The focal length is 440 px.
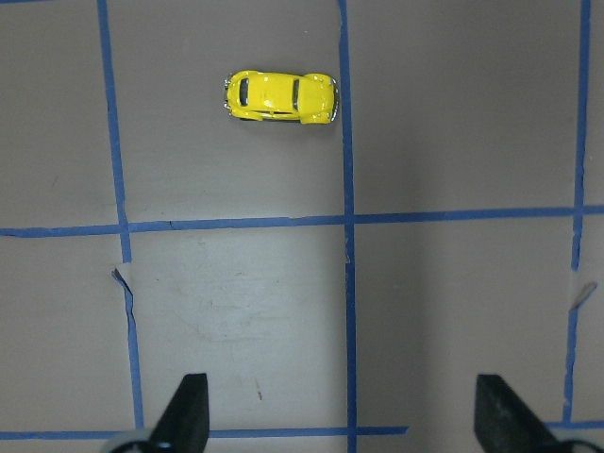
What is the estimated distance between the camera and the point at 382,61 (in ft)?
1.453

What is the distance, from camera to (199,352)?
19.20 inches

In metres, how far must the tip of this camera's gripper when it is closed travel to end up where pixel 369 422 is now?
0.378

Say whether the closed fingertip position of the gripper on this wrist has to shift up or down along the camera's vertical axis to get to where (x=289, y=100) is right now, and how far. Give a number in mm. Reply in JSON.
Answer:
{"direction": "up", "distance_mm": 179}

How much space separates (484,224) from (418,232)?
70 mm

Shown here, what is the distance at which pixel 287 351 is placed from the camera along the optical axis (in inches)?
19.13

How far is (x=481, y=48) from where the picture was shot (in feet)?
1.439

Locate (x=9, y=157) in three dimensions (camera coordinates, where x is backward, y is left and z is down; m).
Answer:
(-0.461, 0.311, -0.075)

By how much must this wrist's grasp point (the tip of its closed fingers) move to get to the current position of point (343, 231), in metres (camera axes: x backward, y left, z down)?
(-0.307, -0.029, -0.054)

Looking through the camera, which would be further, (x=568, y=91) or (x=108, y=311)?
(x=108, y=311)

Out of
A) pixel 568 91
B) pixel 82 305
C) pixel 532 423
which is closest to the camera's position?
pixel 532 423

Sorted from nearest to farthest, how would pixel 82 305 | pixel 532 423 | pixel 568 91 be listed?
pixel 532 423 → pixel 568 91 → pixel 82 305

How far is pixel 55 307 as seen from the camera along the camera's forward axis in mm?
483

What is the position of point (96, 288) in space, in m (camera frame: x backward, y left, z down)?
(-0.479, 0.228, 0.066)

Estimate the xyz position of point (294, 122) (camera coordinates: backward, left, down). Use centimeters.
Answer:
(-44.9, 1.0, -10.9)

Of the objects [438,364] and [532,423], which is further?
[438,364]

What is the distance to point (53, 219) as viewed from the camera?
18.49 inches

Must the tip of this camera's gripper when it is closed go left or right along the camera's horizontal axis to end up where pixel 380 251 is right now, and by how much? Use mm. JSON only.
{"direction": "right", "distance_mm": 69}

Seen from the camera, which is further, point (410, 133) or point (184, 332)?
point (184, 332)

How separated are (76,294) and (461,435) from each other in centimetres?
45.8

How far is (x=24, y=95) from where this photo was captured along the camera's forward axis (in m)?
0.452

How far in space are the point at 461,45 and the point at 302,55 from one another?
16.0cm

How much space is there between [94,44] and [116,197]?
15.6 centimetres

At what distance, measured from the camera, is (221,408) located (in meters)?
0.496

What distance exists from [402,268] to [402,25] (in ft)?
0.814

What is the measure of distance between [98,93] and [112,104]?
0.058 feet

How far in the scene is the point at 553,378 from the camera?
1.589 ft
